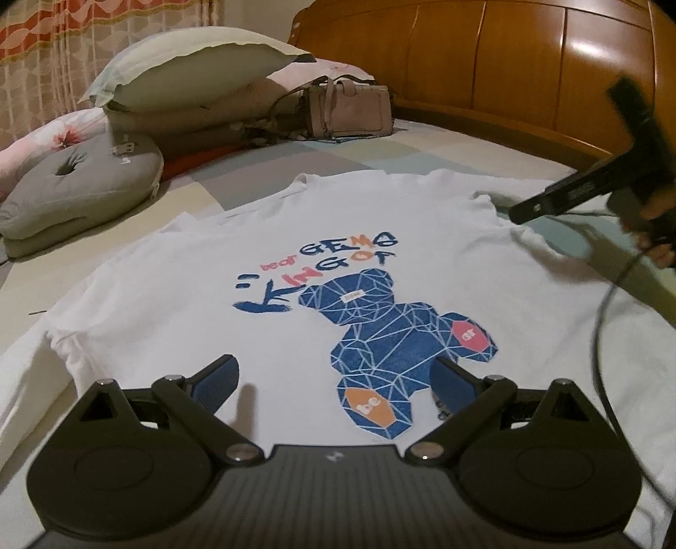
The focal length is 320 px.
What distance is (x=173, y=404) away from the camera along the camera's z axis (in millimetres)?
72

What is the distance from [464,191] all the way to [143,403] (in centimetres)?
38.9

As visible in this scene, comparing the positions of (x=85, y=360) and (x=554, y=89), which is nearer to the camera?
(x=85, y=360)

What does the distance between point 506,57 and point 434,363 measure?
0.891 metres

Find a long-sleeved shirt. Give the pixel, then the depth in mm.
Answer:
(271, 262), 251 mm

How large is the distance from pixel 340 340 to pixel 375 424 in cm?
5.9

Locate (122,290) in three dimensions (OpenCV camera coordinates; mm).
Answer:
(-182, 5, 225)

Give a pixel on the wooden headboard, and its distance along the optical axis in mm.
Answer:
(507, 55), 580 mm

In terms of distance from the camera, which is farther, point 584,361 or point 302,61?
point 302,61

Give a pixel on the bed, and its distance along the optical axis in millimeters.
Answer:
(423, 144), 622 millimeters

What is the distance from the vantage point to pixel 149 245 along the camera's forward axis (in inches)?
11.20

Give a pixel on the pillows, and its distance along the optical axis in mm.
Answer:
(190,63), 403 mm

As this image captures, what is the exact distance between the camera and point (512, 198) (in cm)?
31.2

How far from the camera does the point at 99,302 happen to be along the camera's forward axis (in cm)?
21.3

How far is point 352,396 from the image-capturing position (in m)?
0.152

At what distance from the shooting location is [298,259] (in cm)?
25.3

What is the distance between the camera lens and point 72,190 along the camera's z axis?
31.0 centimetres

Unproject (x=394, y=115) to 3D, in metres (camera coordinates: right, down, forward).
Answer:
(0.202, -0.574, 0.943)

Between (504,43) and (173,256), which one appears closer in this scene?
(173,256)

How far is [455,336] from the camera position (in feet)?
0.594

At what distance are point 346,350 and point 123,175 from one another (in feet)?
1.337
